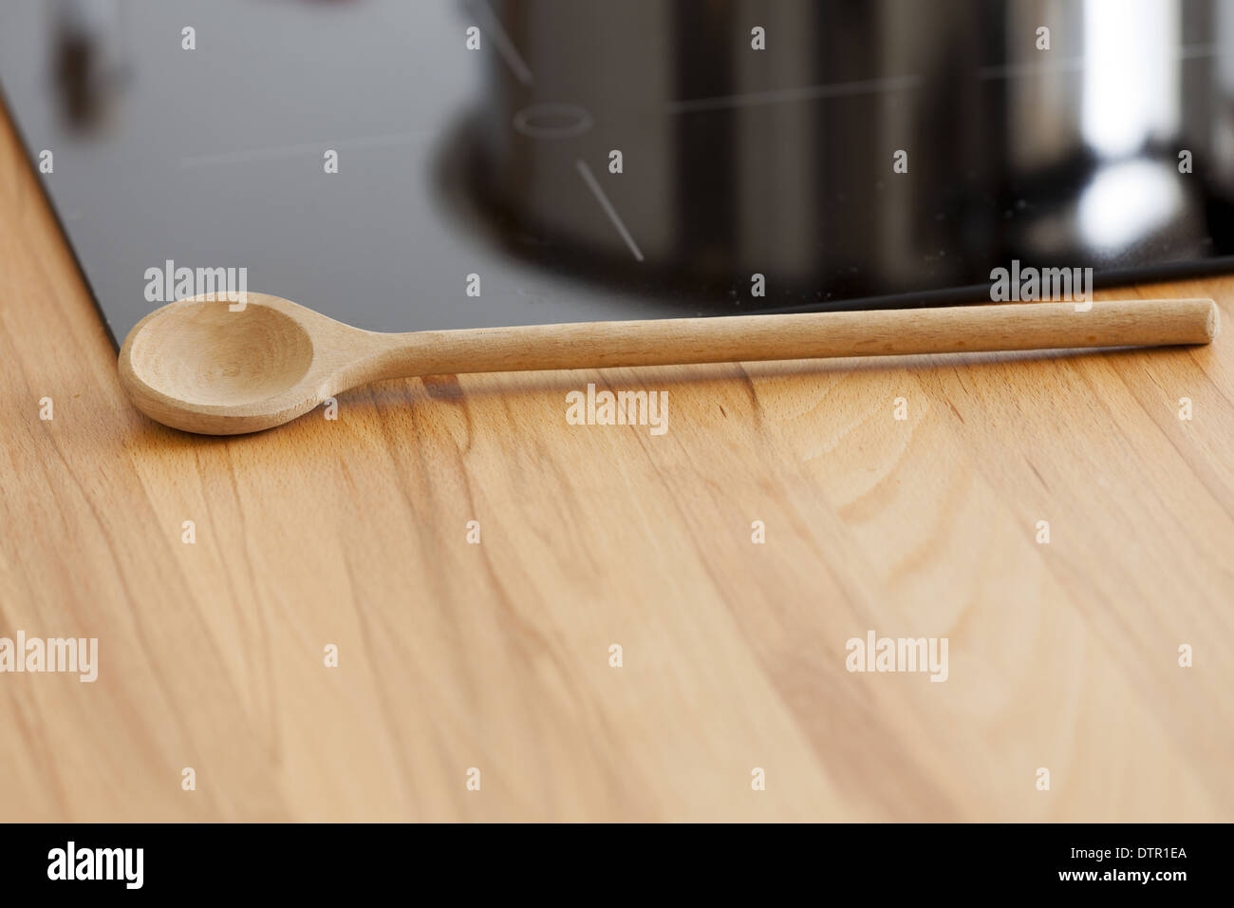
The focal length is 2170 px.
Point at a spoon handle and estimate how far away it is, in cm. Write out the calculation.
Pixel: (798, 336)
Endpoints: (373, 367), (1218, 317)
Apparent size = sqrt((1218 - 373)**2 + (367 - 317)**2) = 846 px
Physical size ~ 22.5 cm
Distance from the camera = focal length * physical size / apparent size = 2170 * 22.5 / 846 = 57.7 cm
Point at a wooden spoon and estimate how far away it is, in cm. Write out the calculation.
Pixel: (334, 360)
Endpoints: (120, 367), (1216, 315)
Apparent size = sqrt((1216 - 120)**2 + (367 - 315)**2) = 1097 px
Physical size ~ 29.0 cm
Distance from the camera = focal length * physical size / apparent size = 2170 * 29.0 / 1097 = 57.4 cm
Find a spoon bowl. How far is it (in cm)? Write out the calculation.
Pixel: (229, 364)
Endpoints: (120, 373), (364, 333)
Apparent size = sqrt((364 - 120)**2 + (373 - 333)**2) = 247 px
Physical size ~ 6.5 cm
Distance from the camera = focal length * physical size / apparent size = 2170 * 6.5 / 247 = 57.1 cm
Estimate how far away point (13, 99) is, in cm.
72.4
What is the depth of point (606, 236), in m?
0.647
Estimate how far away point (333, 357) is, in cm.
56.9
